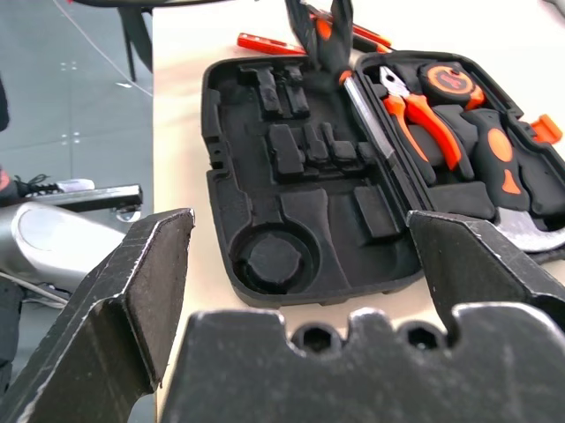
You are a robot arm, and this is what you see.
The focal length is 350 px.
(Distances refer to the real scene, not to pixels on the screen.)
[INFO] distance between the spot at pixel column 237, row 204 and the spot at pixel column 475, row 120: 229 mm
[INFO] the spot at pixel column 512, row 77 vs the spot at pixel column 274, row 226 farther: the spot at pixel column 512, row 77
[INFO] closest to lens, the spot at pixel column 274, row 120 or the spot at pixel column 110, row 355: the spot at pixel column 110, row 355
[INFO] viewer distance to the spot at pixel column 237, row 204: 246 mm
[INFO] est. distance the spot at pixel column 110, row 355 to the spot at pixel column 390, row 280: 198 mm
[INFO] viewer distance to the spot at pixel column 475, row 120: 312 mm
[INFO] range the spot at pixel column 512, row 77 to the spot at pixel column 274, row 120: 299 mm
